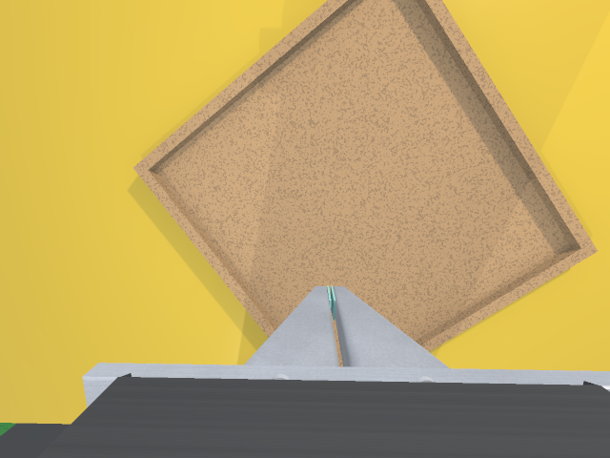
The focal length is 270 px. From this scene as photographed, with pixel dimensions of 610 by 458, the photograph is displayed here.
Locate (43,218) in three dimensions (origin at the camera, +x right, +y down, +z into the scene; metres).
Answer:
(-0.199, -0.008, 0.203)

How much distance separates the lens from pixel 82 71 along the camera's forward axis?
0.605 ft

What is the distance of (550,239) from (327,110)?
0.571ft

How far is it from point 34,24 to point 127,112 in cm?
8.2

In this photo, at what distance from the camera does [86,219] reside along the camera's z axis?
0.20 metres

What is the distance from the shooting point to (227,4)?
17.2 cm

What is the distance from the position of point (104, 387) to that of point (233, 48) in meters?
0.19

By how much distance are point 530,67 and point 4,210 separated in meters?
0.38

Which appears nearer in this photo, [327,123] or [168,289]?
[327,123]

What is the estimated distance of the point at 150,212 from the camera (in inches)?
7.77

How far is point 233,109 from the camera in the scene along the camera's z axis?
0.589ft

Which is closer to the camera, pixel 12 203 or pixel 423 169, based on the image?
pixel 423 169

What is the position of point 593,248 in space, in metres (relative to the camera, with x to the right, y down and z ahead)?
(0.187, 0.013, 0.173)

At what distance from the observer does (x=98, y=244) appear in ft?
0.67

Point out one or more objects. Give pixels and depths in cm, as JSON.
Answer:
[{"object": "tray", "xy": [369, 176], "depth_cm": 18.1}]

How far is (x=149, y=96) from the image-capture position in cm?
18.4

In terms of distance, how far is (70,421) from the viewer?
0.23m
